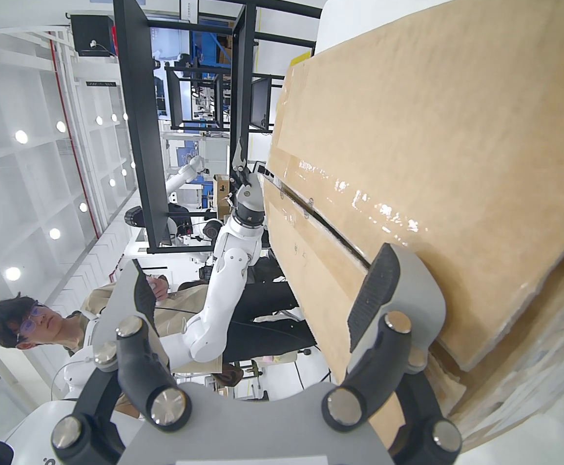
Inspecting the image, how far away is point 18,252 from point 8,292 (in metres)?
0.591

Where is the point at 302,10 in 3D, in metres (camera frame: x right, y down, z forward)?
(0.059, -0.632, 0.644)

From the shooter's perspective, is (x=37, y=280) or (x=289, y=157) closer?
(x=289, y=157)

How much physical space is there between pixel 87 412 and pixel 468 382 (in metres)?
0.128

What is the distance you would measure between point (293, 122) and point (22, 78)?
213.34 inches

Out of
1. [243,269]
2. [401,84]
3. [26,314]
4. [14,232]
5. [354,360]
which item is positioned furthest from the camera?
[14,232]

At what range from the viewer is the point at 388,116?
116 mm

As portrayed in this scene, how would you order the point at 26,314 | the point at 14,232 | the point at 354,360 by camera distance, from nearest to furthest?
the point at 354,360, the point at 26,314, the point at 14,232

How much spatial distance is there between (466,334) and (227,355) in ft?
3.152

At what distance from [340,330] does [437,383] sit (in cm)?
8.2

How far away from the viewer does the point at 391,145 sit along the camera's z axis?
0.114 metres

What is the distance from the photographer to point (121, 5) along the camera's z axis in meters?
0.533

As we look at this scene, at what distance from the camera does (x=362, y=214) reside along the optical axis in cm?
13.4

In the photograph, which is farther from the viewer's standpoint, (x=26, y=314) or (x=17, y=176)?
(x=17, y=176)

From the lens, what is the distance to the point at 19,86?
3073mm

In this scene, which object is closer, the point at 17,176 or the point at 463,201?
the point at 463,201

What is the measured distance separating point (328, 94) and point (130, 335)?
18.8 centimetres

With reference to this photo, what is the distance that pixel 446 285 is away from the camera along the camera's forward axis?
0.088m

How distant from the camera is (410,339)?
0.072 m

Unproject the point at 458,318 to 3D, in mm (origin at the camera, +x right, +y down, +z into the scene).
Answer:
(62, 31, 83)

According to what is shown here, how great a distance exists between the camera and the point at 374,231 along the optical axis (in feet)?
0.410

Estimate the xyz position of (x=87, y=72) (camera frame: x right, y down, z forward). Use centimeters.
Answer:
(-342.6, -282.3, 376.6)

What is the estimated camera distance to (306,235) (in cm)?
20.8
